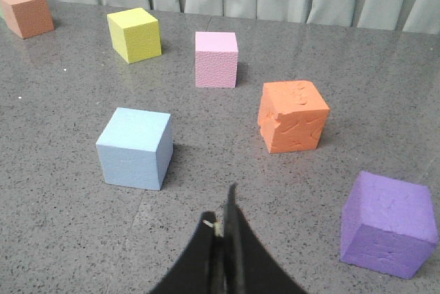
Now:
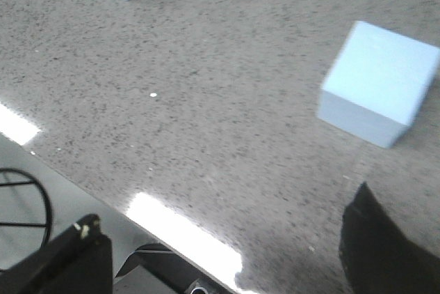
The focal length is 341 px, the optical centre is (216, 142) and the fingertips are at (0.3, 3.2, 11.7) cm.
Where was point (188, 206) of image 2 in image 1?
out of view
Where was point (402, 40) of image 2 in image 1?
[145, 112]
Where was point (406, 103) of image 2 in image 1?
[153, 141]
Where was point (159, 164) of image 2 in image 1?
out of view
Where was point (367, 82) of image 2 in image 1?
[127, 135]
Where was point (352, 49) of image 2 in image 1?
[115, 121]
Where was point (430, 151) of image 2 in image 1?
[188, 184]
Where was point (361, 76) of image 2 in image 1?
[123, 133]
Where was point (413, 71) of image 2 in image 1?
[155, 125]
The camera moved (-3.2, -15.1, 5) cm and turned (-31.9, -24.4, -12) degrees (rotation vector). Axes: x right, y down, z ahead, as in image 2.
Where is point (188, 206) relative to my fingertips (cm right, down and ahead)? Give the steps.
Same point in image 1: out of view, so can't triangulate
Depth ≈ 29.7 cm
Right of the camera = (x − centre x) × depth / focal length = (188 − 216) × 29.7 / 341 = -2.4 cm
Down from the camera = (y − centre y) × depth / focal length = (206 − 142) × 29.7 / 341 = 5.6 cm
From the fingertips = (right, down, depth) − fingertips = (-2.4, 5.6, 29.7) − (0.3, 3.2, 11.7) = (-2.7, 2.4, 18.0) cm
Between the fingers? no
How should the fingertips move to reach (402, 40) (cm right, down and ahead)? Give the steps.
Same point in image 1: (145, 112)
Lens distortion: small
Without the rotation = (145, 112) rotated by (31.9, 24.4, 12) degrees = (331, -119)
Disparity in y = -119 − 40 = -159 px
Pixels from centre = -119 − 142 = -261 px
Depth = (focal length × move down − pixels from centre × move ahead) / disparity = (341 × (-15.1) − (-261) × 5) / (-159) = (-5149.1 − (-1305)) / (-159) = -3844.1 / (-159) = 24.2 cm
Right of the camera ≈ 13.0 cm
Down from the camera ≈ -7.2 cm
From the fingertips = (right, down, depth) − fingertips = (13.0, -7.2, 24.2) − (0.3, 3.2, 11.7) = (12.7, -10.4, 12.5) cm
Between the fingers? no
